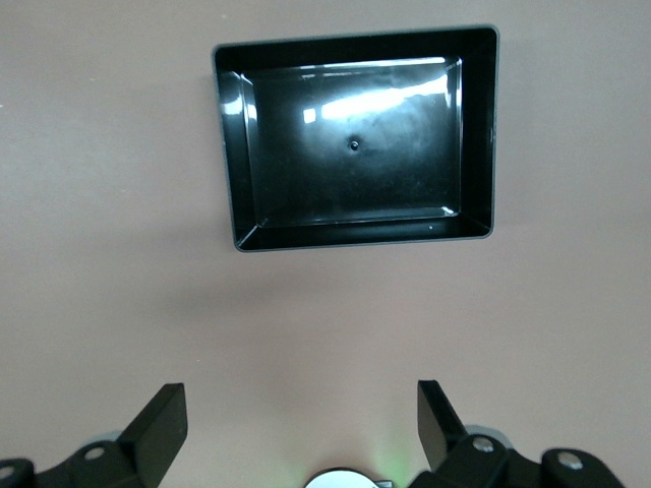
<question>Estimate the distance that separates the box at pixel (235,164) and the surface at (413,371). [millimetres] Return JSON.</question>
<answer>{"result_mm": 421}</answer>
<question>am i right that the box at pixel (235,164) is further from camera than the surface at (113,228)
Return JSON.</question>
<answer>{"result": false}</answer>
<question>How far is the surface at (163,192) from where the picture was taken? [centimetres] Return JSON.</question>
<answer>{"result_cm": 57.3}</answer>
